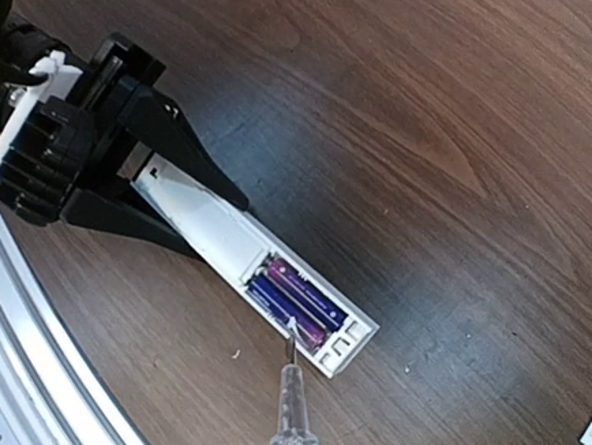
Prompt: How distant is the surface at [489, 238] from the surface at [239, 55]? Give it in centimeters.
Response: It comes to 22.9 cm.

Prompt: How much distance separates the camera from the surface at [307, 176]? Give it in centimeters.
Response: About 30.6 cm.

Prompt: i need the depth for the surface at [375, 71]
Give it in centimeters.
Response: Roughly 32.5 cm from the viewpoint.

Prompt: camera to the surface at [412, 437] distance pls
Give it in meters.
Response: About 0.245 m.

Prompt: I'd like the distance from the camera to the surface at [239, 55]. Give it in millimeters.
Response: 347 mm.

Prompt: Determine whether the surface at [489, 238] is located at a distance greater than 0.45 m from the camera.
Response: no

